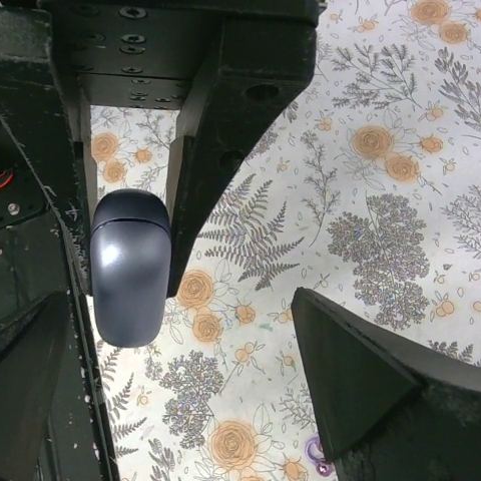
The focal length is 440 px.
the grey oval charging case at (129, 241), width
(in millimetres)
25
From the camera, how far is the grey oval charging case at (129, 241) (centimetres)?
13.8
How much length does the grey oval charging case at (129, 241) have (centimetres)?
5.7
